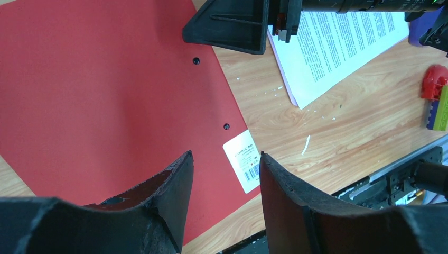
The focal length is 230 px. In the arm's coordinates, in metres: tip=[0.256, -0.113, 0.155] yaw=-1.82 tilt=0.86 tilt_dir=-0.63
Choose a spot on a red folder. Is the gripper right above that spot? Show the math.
Red folder: at (112, 104)
Spot straight below the gripper: (179, 131)
Gap right in the image ~ -0.072 m
Gap up in the image ~ 0.032 m
Image right, in the arm's axes = (cos(yaw), sin(yaw)) = (cos(-1.82), sin(-1.82)) = (-0.247, -0.969)
Image up, in the arm's axes = (-sin(yaw), cos(yaw)) = (0.969, -0.247)
Move = gap right * image right + gap up * image up = -0.072 * (-0.247, -0.969) + 0.032 * (0.969, -0.247) = (0.049, 0.062) m
Target = tip + move = (0.256, -0.113) + (0.049, 0.062) = (0.305, -0.051) m
Length of the move = sqrt(0.049**2 + 0.062**2) = 0.079 m
Lined up (within 0.02 m)? 0.079 >= 0.02, so no
